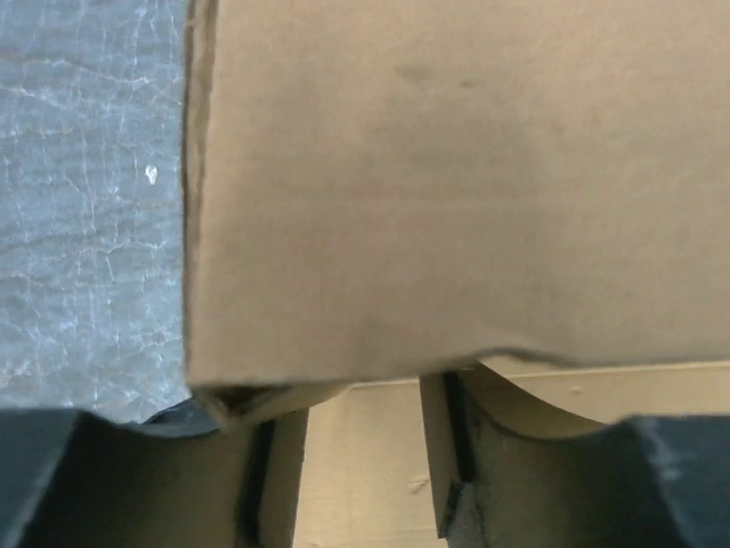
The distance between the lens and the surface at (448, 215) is 0.066 m.
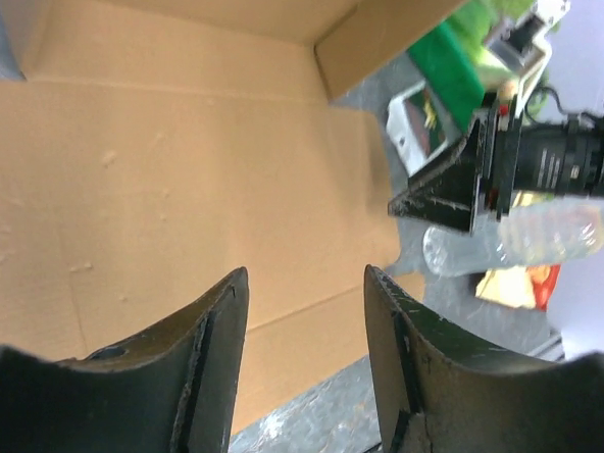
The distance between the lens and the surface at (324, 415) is 0.336 m.
